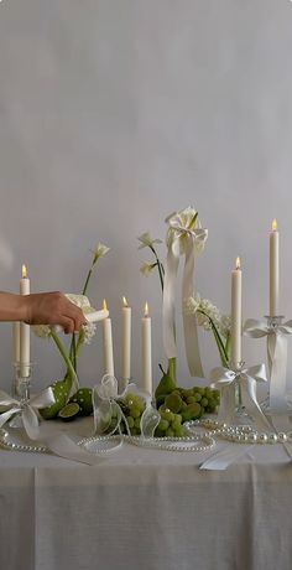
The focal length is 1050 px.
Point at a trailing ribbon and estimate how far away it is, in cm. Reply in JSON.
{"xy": [189, 248], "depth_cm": 245.4}
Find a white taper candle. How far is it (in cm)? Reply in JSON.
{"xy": [236, 314], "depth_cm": 230.2}
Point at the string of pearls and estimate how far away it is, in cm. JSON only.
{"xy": [175, 442], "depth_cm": 217.2}
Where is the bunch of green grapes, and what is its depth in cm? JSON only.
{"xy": [192, 402], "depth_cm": 234.7}
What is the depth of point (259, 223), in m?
2.675
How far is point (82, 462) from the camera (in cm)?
205.7
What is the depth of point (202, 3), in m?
2.626
